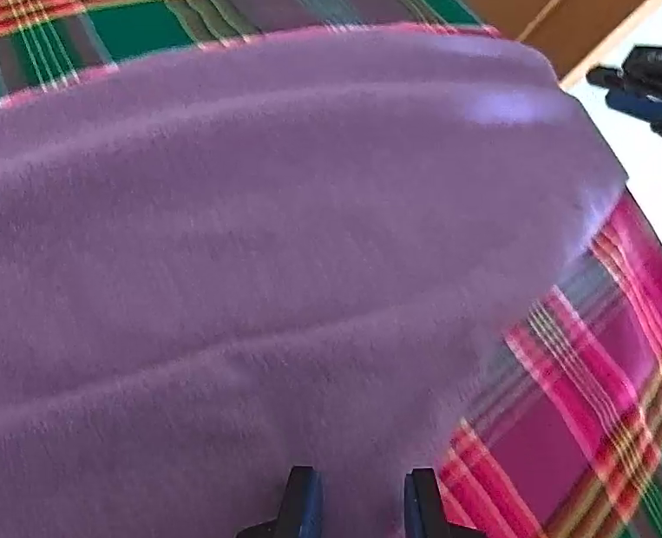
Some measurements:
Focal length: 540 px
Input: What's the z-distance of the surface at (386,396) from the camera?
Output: The camera is 14.3 centimeters from the surface at (386,396).
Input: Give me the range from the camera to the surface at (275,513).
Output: Maybe 11.6 centimeters.
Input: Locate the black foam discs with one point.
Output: I don't see any black foam discs in this image.
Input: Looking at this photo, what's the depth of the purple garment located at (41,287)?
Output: About 12.0 centimeters.
